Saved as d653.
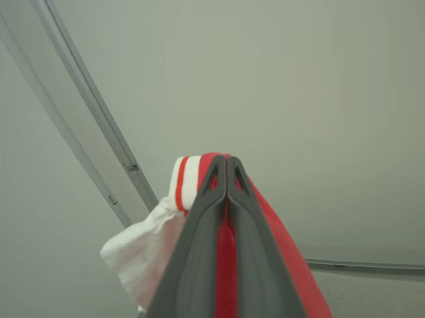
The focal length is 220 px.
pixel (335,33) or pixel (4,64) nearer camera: pixel (335,33)
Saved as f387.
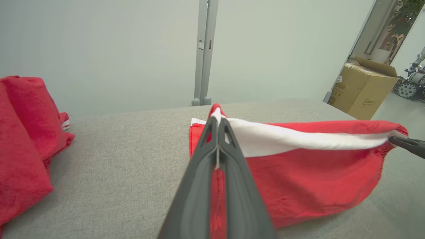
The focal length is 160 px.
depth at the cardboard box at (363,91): 0.912 meters
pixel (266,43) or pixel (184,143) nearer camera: pixel (184,143)
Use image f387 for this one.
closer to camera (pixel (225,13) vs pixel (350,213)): pixel (350,213)
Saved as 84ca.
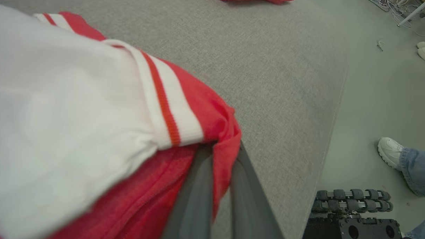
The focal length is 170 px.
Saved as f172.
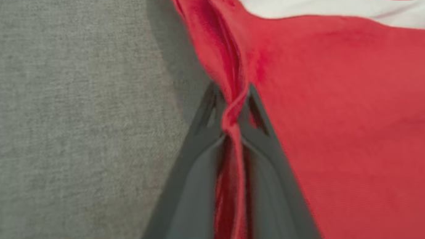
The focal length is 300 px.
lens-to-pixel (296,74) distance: 0.125 meters
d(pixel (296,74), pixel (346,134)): 0.031 meters
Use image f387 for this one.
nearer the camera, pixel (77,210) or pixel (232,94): pixel (77,210)
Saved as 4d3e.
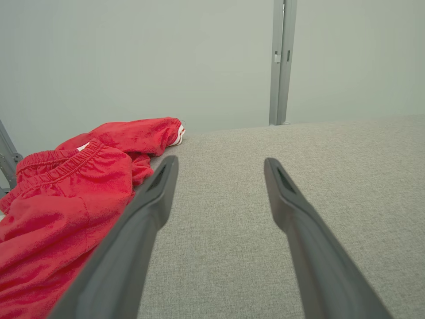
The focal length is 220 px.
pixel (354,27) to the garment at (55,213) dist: 0.860 meters
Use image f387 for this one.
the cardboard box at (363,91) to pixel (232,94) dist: 0.796 meters
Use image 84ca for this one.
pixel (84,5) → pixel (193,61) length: 0.097 meters
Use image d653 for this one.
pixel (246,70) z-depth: 0.325 meters
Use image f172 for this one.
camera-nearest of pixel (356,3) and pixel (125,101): pixel (125,101)
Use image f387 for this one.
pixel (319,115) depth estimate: 0.462 meters
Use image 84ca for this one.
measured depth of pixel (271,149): 0.130 meters
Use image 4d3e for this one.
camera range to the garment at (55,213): 0.191 meters
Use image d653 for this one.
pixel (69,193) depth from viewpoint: 0.517 meters
